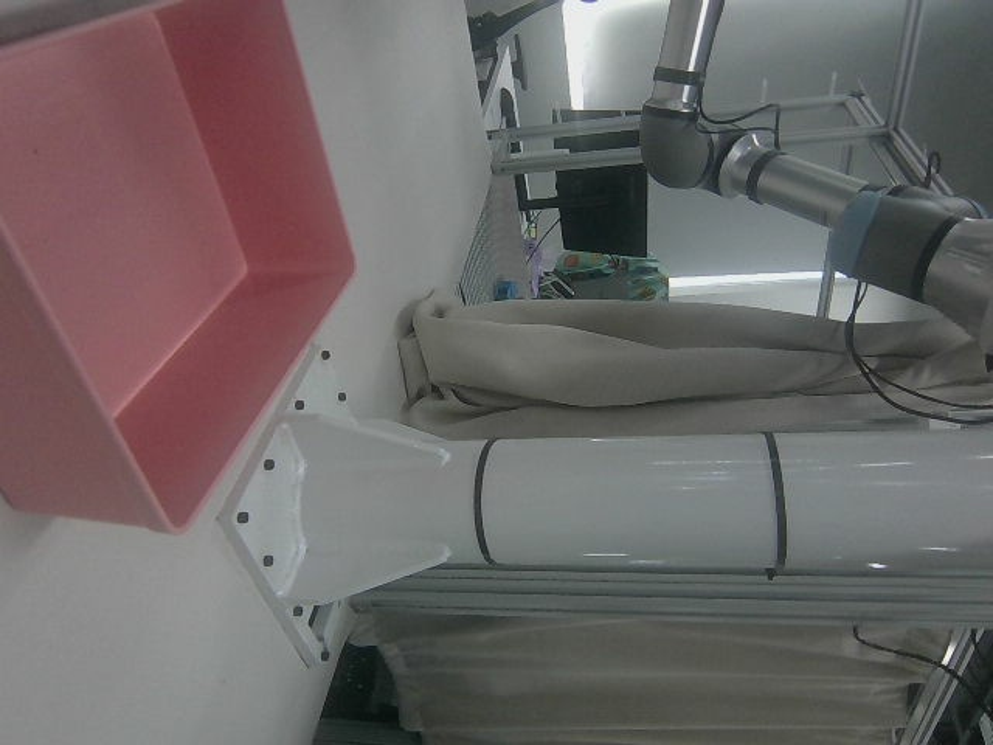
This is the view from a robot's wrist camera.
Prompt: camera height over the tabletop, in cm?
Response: 34.4 cm

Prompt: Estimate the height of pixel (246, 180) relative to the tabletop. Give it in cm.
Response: 3.0 cm

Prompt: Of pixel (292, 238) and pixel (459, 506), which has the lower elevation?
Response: pixel (292, 238)

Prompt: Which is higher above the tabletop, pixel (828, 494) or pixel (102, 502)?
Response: pixel (828, 494)

